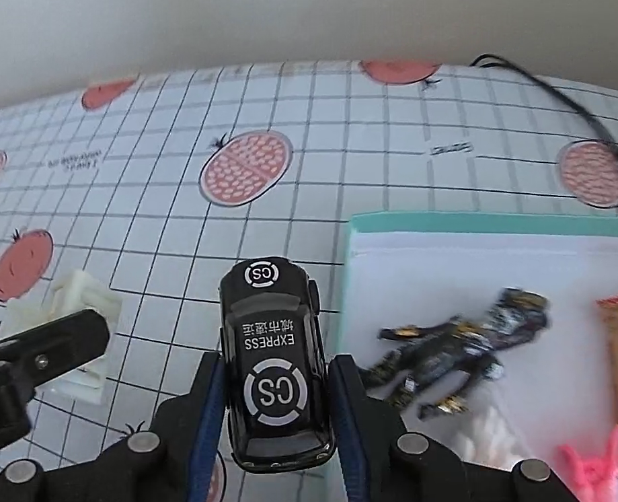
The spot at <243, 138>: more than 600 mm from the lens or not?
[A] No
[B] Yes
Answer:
A
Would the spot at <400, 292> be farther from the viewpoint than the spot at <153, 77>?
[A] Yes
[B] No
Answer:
B
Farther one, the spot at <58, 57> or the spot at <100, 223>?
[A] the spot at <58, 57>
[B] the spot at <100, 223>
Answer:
A
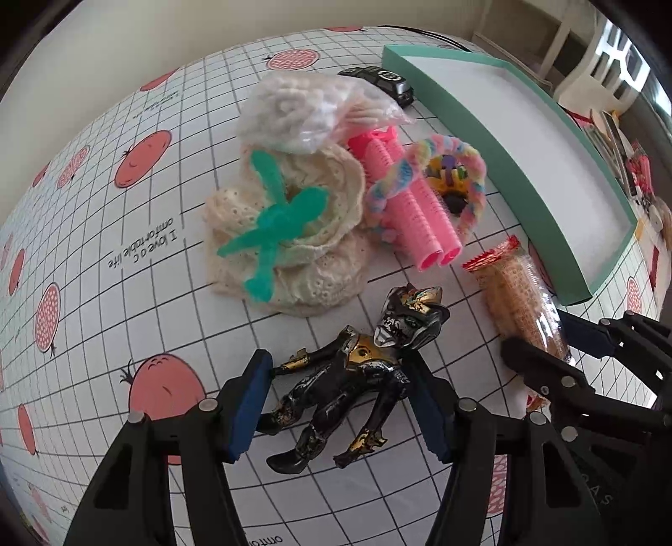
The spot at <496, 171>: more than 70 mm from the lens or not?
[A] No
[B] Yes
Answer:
B
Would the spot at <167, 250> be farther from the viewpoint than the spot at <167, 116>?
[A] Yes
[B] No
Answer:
B
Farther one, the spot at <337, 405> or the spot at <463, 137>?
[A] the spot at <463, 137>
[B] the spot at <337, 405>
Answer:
A
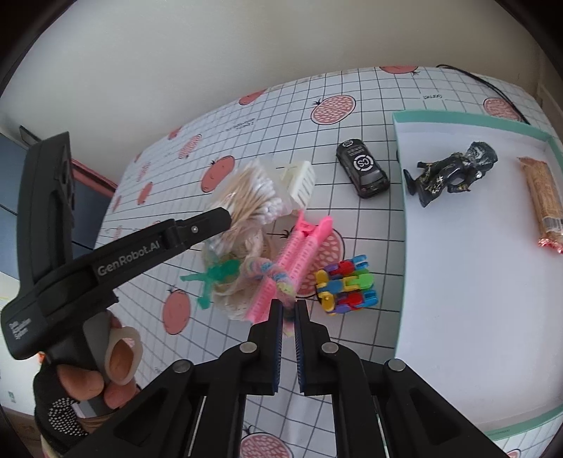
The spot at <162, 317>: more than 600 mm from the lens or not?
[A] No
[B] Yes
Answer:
A
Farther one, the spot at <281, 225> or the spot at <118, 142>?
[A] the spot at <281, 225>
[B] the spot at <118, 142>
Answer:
B
